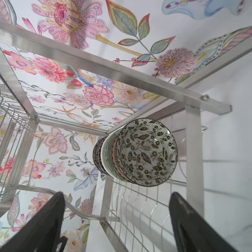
How far into the scene is the black-and-white floral bowl @ (x=145, y=152), counting from the camera? Answer in centimetres. Digits only.
30.1
What gripper opening do I need for the black-and-white floral bowl @ (x=145, y=152)? Answer in centimetres. Digits only.
11.4
